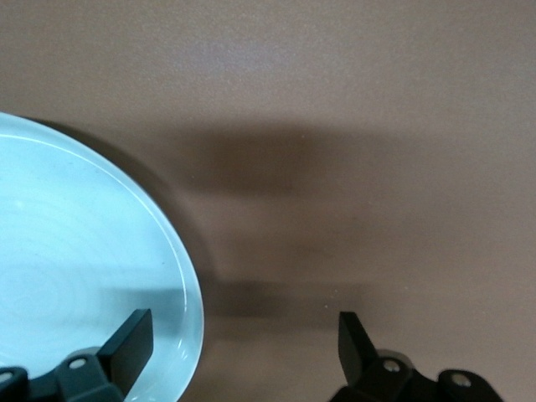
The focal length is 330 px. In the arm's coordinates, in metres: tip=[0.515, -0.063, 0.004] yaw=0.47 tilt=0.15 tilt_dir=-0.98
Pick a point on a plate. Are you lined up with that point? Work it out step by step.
Plate: at (92, 253)
Where the gripper would land: (249, 313)
Error right in the image ≈ -0.076 m
Error up in the image ≈ 0.036 m
Image right, in the arm's axes = (cos(yaw), sin(yaw)) = (cos(0.47), sin(0.47)) = (0.892, 0.453)
Image up, in the arm's axes = (-sin(yaw), cos(yaw)) = (-0.453, 0.892)
Move = error right * image right + error up * image up = -0.076 * (0.892, 0.453) + 0.036 * (-0.453, 0.892) = (-0.084, -0.002) m
Target = tip + move = (0.515, -0.063) + (-0.084, -0.002) = (0.431, -0.065) m
Length of the move = sqrt((-0.084)^2 + (-0.002)^2) = 0.084 m
Lined up (within 0.02 m)? 0.084 >= 0.02, so no
